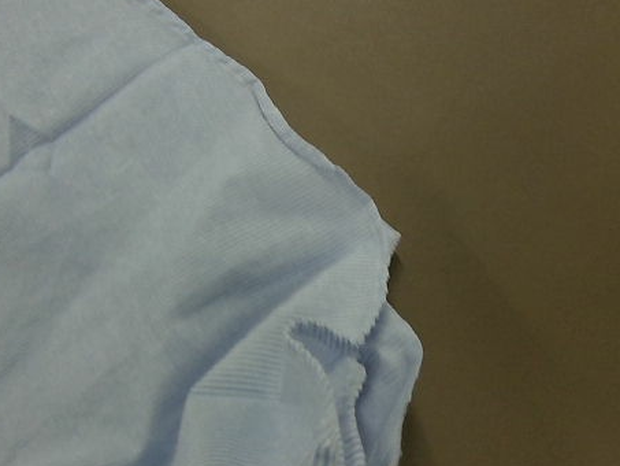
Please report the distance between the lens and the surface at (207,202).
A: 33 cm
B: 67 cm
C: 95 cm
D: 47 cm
A
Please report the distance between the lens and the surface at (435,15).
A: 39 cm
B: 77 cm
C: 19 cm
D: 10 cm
A
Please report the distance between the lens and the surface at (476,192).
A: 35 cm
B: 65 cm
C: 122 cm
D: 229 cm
A
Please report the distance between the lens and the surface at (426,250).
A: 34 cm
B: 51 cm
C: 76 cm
A
